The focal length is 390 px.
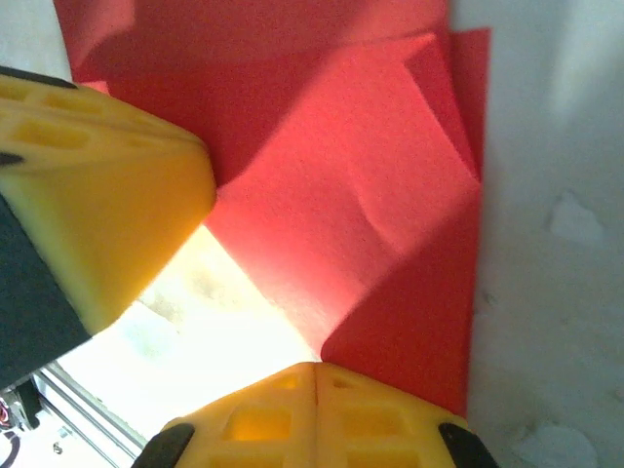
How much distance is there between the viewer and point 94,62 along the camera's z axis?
0.101 metres

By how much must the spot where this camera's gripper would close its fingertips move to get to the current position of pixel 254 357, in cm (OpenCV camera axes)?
(-1.7, -0.2, 1.3)

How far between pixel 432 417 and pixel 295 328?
0.038m

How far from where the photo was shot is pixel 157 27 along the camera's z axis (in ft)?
0.276

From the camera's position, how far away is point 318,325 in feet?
0.288

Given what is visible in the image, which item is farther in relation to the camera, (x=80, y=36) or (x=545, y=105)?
(x=80, y=36)

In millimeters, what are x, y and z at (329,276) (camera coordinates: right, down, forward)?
(4, 8, 80)

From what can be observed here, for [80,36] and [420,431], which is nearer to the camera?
[420,431]

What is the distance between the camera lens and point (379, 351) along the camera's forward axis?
0.079 metres

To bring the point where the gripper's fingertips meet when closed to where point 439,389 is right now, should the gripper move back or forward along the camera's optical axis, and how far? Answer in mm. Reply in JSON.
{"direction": "back", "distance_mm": 19}

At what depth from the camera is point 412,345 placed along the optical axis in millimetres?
74

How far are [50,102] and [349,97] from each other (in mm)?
63

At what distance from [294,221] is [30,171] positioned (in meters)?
0.046

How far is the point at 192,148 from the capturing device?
7.9 cm

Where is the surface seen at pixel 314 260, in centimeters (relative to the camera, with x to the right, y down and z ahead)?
(0.0, 0.5, 8.1)

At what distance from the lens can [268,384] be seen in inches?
3.09

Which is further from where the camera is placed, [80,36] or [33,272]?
[80,36]

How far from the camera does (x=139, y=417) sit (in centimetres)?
17.3

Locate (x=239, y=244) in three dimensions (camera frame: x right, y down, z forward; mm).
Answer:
(-18, 1, 93)

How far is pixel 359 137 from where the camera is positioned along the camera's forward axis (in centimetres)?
6.6

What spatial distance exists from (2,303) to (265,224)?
0.159 ft

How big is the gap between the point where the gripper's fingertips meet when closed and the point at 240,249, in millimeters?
37

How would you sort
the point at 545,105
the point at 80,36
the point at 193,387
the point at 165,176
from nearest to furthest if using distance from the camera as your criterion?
the point at 545,105 → the point at 165,176 → the point at 80,36 → the point at 193,387

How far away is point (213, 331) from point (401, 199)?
0.243ft

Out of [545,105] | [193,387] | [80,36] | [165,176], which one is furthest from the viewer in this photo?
[193,387]

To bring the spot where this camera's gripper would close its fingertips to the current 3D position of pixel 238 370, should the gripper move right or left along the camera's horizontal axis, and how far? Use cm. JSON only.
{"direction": "left", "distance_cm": 2.3}
